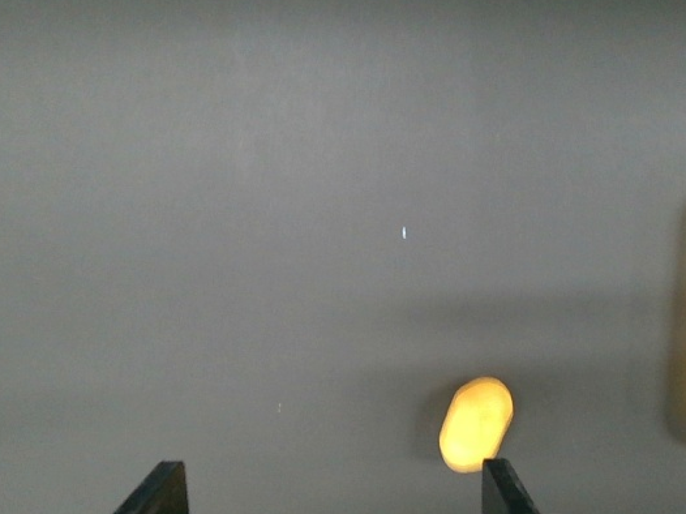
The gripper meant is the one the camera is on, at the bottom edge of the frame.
[INFO] measured fingertip distance to the potato: 32 cm.
